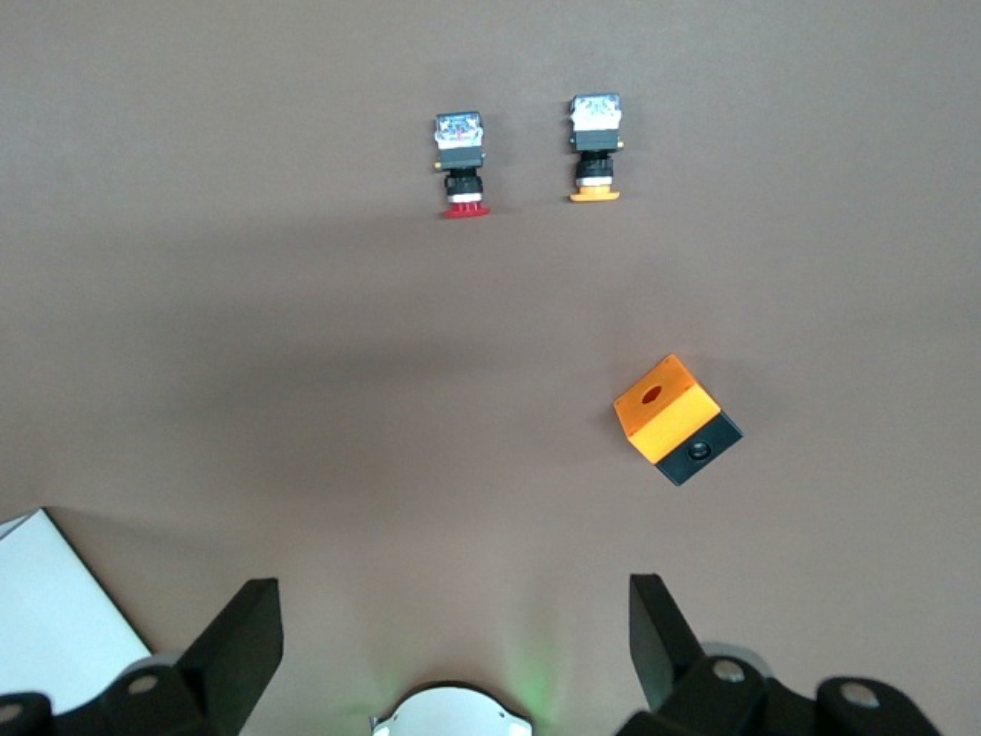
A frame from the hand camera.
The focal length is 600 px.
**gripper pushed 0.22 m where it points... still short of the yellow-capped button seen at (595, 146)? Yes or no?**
yes

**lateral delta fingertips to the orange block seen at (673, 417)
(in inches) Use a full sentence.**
Measured left/right from the fingertips, the orange block seen at (673, 417) sits 6 in right.

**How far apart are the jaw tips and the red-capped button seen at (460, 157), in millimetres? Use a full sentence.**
Measured at the fingertips, my distance to the red-capped button seen at (460, 157) is 365 mm.

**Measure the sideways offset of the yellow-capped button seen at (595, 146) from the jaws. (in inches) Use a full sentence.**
Measured left/right from the fingertips, the yellow-capped button seen at (595, 146) sits 4 in right.

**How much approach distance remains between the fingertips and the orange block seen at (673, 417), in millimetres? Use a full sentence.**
Along the tool axis, the orange block seen at (673, 417) sits beyond the tool tip by 314 mm.

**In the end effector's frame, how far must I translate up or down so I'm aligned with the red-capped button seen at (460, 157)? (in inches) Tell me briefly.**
You'd move 7 in up.

